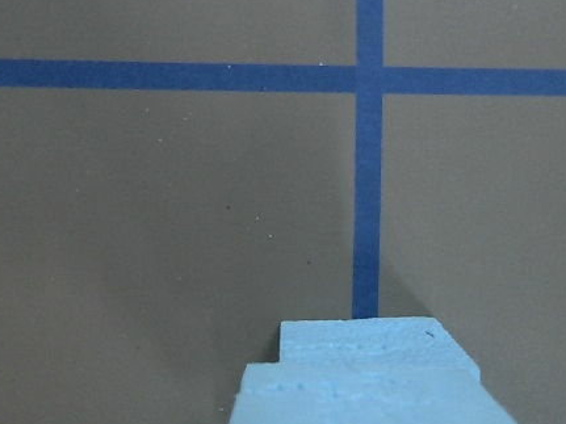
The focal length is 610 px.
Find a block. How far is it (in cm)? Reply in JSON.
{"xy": [389, 339], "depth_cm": 20.6}
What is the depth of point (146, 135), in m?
0.223
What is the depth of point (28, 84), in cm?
22.0
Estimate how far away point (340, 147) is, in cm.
22.7
